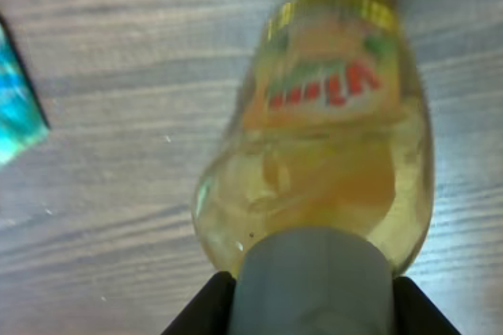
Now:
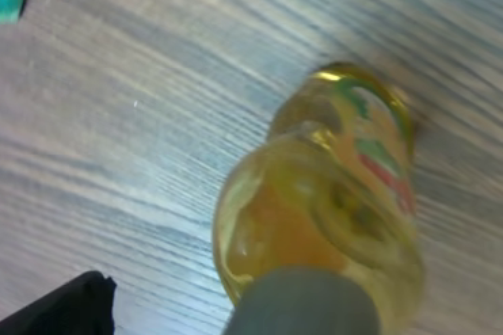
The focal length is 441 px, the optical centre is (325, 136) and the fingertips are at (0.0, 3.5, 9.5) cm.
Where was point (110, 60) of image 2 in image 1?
[126, 117]
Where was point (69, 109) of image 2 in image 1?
[128, 175]
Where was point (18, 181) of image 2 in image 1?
[137, 251]
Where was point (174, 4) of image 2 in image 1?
[136, 40]
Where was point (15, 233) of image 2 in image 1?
[165, 291]
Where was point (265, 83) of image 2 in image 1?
[247, 54]
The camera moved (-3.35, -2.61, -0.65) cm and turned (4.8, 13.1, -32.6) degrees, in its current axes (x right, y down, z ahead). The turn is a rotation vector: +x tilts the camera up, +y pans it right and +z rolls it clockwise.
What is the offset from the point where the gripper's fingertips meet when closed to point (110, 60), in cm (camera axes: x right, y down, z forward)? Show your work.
Same point in image 1: (126, 117)
Lens distortion: small
Corrected for the turn = (126, 117) rotated by (-4.8, -13.1, 32.6) degrees = (36, 5)
Disparity in x = 36 - 110 = -74 px
Pixels from centre = 36 - 325 = -289 px
Depth = (focal length * move right - pixels from centre * move ahead) / disparity = (441 * (-3.35) - (-289) * (-0.65)) / (-74) = (-1477.35 - 187.85) / (-74) = -1665.2 / (-74) = 22.5 cm
Right of the camera = (x - centre x) * depth / focal length = (110 - 325) * 22.5 / 441 = -11.0 cm
Down from the camera = (y - centre y) * depth / focal length = (60 - 136) * 22.5 / 441 = -3.9 cm
From the fingertips = (right, down, depth) - fingertips = (-11.0, -3.9, 22.5) - (0.0, 3.5, 9.5) = (-11.0, -7.4, 13.0) cm
Is that point where the fingertips would close? no
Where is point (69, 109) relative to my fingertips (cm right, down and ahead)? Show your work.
Same point in image 1: (128, 175)
Lens distortion: small
Corrected for the turn = (128, 175) rotated by (-4.8, -13.1, 32.6) degrees = (-3, 59)
Disparity in x = -3 - 69 = -72 px
Pixels from centre = -3 - 325 = -328 px
Depth = (focal length * move right - pixels from centre * move ahead) / disparity = (441 * (-3.35) - (-328) * (-0.65)) / (-72) = (-1477.35 - 213.2) / (-72) = -1690.55 / (-72) = 23.5 cm
Right of the camera ≈ -13.8 cm
Down from the camera ≈ -1.5 cm
From the fingertips = (right, down, depth) - fingertips = (-13.8, -1.5, 23.5) - (0.0, 3.5, 9.5) = (-13.8, -5.0, 14.0) cm
Is that point where the fingertips would close? no
